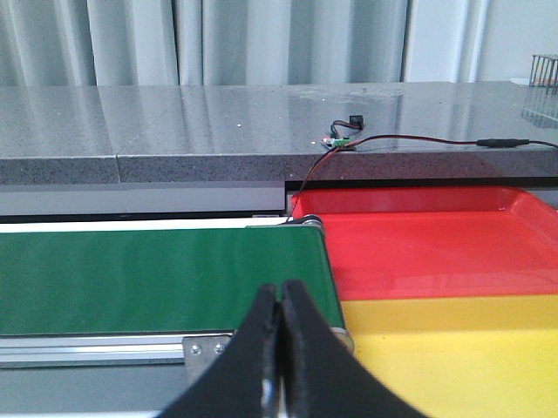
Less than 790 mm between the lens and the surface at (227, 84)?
No.
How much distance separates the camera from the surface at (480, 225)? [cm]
57 cm.
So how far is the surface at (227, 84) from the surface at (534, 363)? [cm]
101 cm.
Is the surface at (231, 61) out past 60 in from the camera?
No.
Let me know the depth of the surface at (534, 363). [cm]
35 cm.
